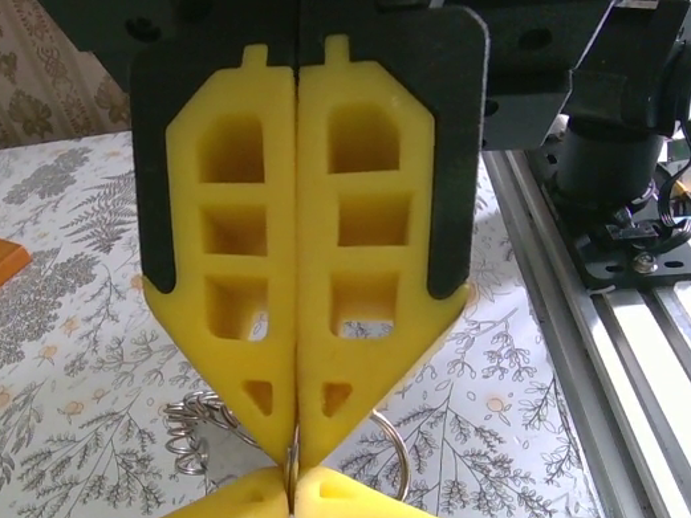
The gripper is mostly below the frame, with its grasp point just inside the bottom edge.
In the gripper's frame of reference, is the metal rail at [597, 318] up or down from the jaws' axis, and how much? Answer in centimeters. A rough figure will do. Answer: 8 cm down.
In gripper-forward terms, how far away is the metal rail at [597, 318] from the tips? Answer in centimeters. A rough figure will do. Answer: 22 cm.
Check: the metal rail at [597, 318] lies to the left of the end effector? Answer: No.
